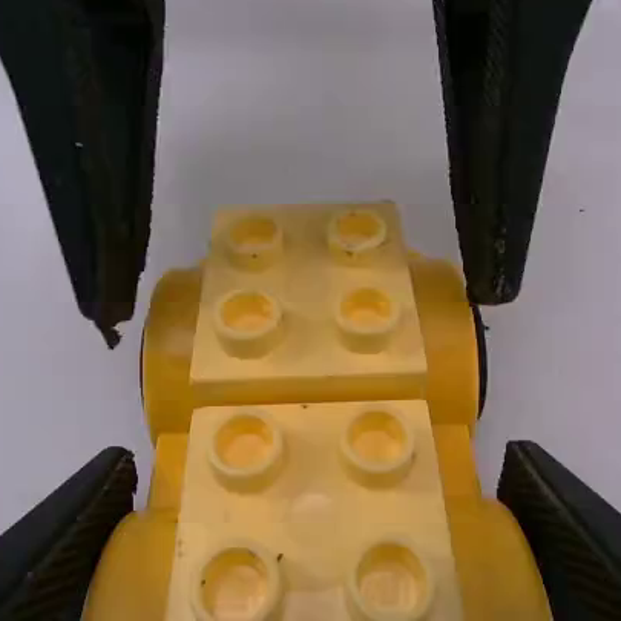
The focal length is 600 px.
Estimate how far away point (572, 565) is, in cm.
6.2
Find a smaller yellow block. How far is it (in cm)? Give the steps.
Location: (313, 517)
Edges: (181, 510), (445, 510)
Span in pixels = 445 - 181 = 264 px
Real span: about 3.0 cm
Depth = focal length * real span / span in pixels = 600 * 3.0 / 264 = 6.8 cm
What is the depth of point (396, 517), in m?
0.068
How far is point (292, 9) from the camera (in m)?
0.252
